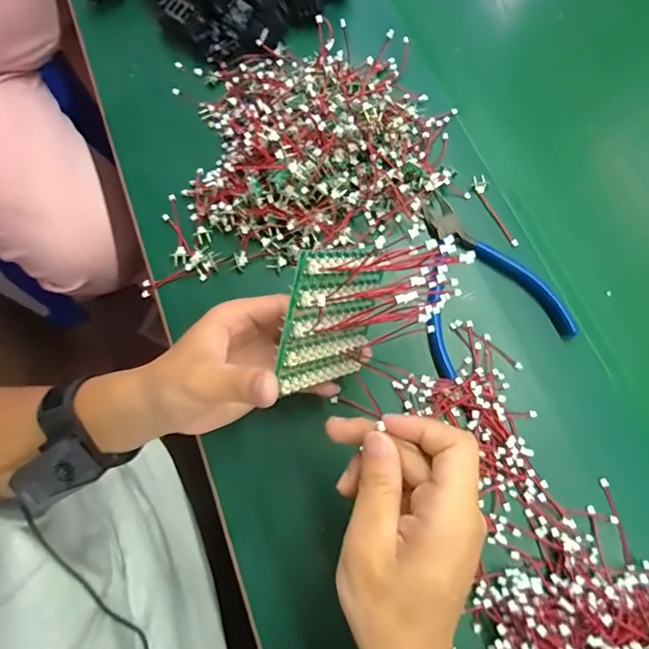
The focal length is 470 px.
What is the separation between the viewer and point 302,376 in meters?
0.276

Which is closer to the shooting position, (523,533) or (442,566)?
(442,566)

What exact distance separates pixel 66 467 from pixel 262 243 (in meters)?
0.210

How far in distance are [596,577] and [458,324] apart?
0.607 feet

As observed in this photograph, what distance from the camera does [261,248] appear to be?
37.9cm

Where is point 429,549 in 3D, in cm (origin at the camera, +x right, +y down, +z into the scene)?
(4.6, 9.8, 20.1)

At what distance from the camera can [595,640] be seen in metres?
0.267

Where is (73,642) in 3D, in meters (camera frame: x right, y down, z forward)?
(-0.184, 0.234, 0.340)

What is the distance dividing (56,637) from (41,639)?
0.037ft

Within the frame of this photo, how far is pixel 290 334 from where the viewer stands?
9.93 inches

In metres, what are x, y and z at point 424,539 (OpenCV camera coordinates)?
(0.044, 0.095, 0.203)

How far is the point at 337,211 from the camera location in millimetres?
379

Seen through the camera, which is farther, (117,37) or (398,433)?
(117,37)

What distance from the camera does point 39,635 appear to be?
1.060 feet

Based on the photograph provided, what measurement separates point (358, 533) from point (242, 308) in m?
0.151

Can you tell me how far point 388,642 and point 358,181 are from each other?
0.312m

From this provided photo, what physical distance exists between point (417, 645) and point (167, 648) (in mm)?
316

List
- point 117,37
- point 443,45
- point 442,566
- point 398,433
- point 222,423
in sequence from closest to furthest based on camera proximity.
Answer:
point 442,566
point 398,433
point 222,423
point 117,37
point 443,45

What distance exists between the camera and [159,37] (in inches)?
17.75

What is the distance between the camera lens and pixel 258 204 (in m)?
0.376

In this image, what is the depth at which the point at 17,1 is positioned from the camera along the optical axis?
1.750ft

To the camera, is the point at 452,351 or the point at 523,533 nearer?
the point at 523,533

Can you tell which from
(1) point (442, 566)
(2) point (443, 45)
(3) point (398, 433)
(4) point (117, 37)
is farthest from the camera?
(2) point (443, 45)
